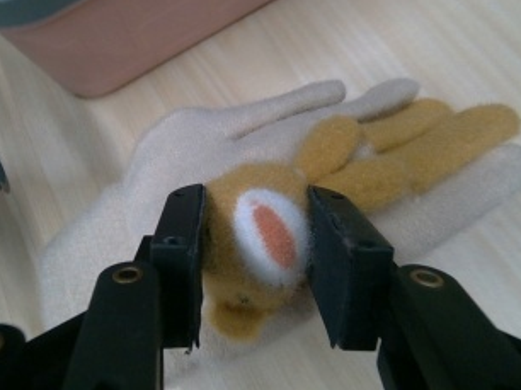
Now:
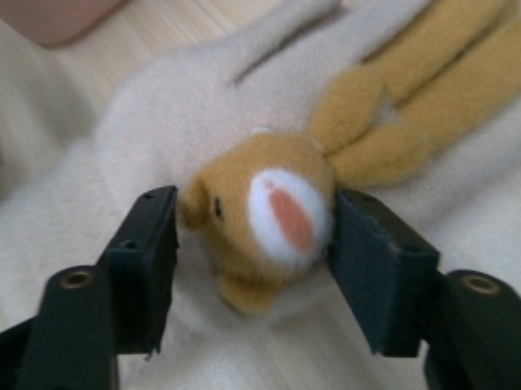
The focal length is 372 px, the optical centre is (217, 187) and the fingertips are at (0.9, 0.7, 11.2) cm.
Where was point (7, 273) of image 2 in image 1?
[50, 297]
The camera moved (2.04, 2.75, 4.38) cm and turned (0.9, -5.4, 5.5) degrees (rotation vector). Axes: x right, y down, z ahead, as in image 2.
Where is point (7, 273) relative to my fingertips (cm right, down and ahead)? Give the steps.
In image 1: (50, 297)
Lens distortion: small
With the camera's turn undone = (50, 297) rotated by (-0.9, 5.4, -5.5) degrees = (101, 313)
Shift in x = 101 - 7 = 94 px
Pixels from centre = 101 - 217 = -116 px
Depth = (focal length × move right - pixels from centre × move ahead) / shift = (372 × 2.04 - (-116) × 4.38) / 94 = (758.88 - (-508.08)) / 94 = 1266.96 / 94 = 13.5 cm
Right of the camera = (x - centre x) × depth / focal length = (7 - 217) × 13.5 / 372 = -7.6 cm
Down from the camera = (y - centre y) × depth / focal length = (273 - 187) × 13.5 / 372 = 3.1 cm
Offset = (right, down, depth) - fingertips = (-7.6, 3.1, 13.5) - (0.9, 0.7, 11.2) = (-8.5, 2.4, 2.3) cm
Between the fingers? no
